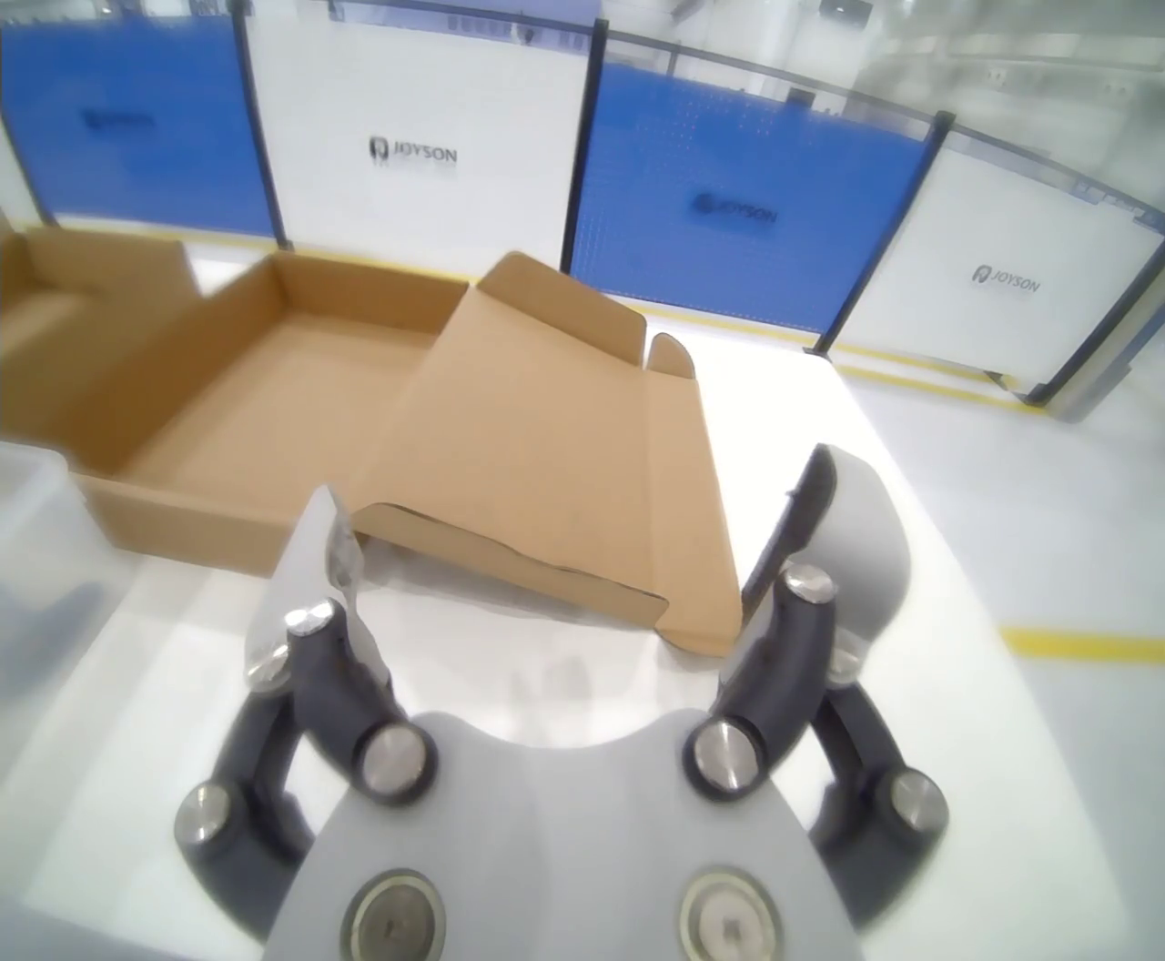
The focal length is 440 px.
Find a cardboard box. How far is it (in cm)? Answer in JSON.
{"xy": [495, 429], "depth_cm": 33.3}
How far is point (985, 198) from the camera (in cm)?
191.6
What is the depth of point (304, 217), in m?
2.14
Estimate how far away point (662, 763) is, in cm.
5.9
